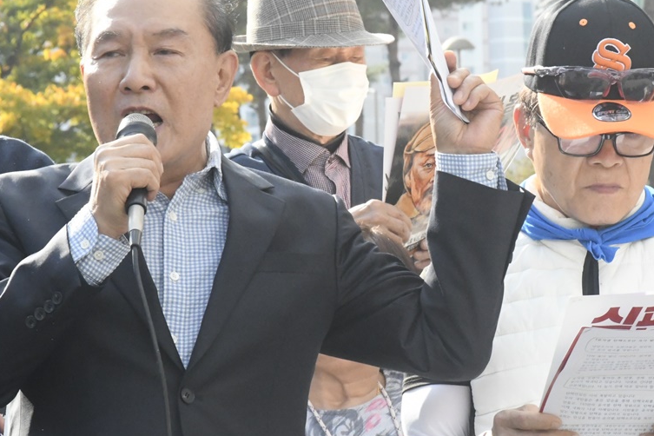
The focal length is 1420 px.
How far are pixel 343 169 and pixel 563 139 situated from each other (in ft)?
6.80

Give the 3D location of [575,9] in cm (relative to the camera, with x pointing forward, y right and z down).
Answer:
(315, 55, -46)

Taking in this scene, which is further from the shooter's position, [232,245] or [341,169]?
[341,169]

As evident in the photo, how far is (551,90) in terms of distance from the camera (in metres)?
3.06

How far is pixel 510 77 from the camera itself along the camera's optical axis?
4.36 m

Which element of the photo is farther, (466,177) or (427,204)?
(427,204)

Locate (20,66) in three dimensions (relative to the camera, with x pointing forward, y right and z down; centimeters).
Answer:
(2368, -509, -252)

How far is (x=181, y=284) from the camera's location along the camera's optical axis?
9.16 ft

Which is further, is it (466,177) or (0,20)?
(0,20)

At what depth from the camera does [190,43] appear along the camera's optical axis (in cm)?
291

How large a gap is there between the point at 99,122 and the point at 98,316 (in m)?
0.40

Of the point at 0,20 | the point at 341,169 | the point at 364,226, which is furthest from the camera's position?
the point at 0,20

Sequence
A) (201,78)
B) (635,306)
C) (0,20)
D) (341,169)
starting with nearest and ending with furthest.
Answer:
(635,306)
(201,78)
(341,169)
(0,20)

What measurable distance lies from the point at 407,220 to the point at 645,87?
1401 millimetres

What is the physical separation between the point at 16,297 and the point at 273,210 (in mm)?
601

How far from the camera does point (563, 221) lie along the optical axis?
303 cm

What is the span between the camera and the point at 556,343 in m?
2.75

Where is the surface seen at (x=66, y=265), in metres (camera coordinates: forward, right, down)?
(2.51, -0.46, 0.08)

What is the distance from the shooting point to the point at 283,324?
9.15 feet

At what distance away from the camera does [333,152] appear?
198 inches

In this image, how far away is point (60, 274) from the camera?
2500 millimetres

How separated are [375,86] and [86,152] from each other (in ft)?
156

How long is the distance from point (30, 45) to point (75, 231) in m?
22.2
